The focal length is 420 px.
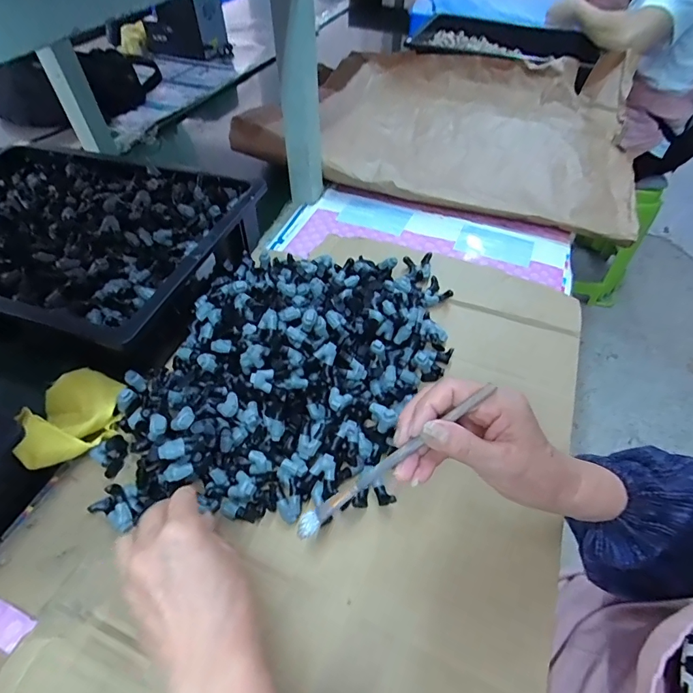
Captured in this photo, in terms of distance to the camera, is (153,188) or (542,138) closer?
(153,188)

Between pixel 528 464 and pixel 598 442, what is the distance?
1.175 meters

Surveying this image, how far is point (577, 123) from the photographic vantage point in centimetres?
81.1

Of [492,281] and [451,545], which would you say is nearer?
[451,545]

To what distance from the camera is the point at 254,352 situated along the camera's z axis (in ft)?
1.387

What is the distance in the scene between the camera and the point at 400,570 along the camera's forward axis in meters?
0.371

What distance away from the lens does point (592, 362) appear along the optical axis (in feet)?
4.691

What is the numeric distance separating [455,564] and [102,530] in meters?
0.314

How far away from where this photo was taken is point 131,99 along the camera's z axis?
0.903 m

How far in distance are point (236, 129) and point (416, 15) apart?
76.8cm

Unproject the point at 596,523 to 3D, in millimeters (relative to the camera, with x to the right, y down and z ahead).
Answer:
(189, 134, 314)

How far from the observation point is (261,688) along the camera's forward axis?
0.232m

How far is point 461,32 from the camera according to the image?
3.494 feet

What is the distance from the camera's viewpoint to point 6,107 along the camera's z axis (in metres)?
0.841

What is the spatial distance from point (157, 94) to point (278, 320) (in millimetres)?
852

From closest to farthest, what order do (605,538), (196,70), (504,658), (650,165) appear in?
1. (605,538)
2. (504,658)
3. (196,70)
4. (650,165)

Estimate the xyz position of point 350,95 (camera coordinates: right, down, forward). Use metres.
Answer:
(0.007, -0.521, 0.863)

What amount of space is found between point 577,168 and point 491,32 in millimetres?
577

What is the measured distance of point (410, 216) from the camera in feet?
2.182

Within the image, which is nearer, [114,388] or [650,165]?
[114,388]

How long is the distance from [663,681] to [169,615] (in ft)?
0.937

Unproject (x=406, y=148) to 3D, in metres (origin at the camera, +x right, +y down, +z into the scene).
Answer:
(0.113, -0.375, 0.787)

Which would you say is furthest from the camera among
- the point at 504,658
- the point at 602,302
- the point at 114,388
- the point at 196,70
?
the point at 602,302
